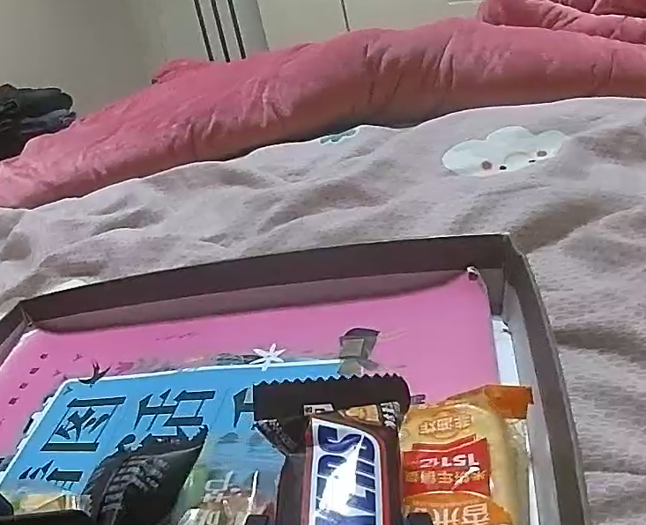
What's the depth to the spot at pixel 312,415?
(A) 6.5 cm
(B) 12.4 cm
(B) 12.4 cm
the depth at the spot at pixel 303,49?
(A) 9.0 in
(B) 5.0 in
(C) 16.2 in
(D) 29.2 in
(D) 29.2 in
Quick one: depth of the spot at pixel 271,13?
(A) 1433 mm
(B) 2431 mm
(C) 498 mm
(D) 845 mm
(B) 2431 mm
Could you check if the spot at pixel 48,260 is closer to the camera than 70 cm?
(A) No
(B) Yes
(B) Yes
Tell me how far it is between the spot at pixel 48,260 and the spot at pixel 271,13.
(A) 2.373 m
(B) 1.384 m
(A) 2.373 m
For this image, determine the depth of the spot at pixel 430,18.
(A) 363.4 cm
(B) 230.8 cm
(B) 230.8 cm
